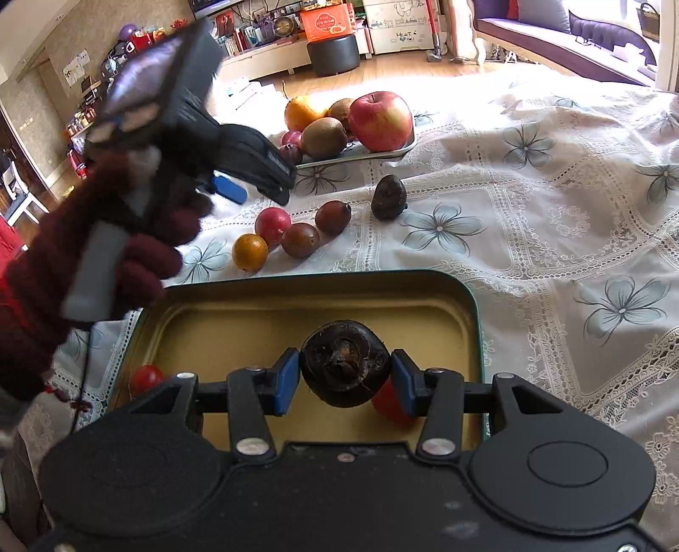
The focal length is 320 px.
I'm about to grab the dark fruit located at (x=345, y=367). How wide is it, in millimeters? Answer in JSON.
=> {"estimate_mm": 36}
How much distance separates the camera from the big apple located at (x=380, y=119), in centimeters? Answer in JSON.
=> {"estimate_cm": 31}
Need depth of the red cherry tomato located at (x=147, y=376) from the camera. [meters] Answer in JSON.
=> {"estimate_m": 0.23}
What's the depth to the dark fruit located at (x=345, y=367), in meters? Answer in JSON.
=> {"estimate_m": 0.12}
